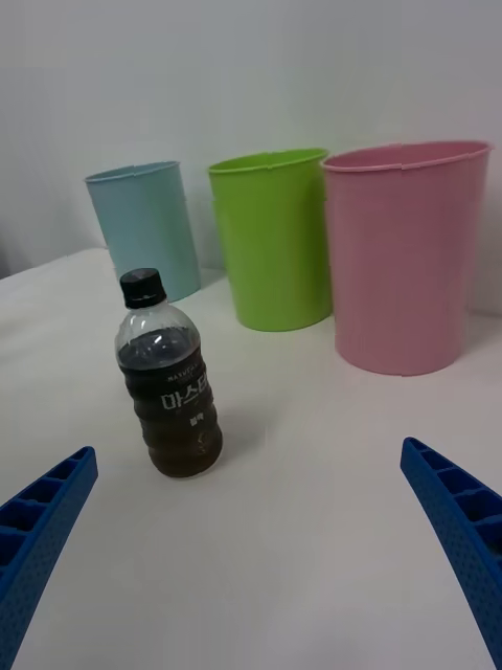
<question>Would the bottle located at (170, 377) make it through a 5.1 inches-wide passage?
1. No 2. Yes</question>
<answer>2.</answer>
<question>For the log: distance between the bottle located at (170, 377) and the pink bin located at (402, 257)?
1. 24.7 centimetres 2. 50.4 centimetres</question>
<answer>1.</answer>
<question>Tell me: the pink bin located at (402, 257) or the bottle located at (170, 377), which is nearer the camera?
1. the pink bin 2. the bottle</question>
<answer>2.</answer>
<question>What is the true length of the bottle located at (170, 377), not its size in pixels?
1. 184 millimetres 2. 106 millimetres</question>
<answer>1.</answer>
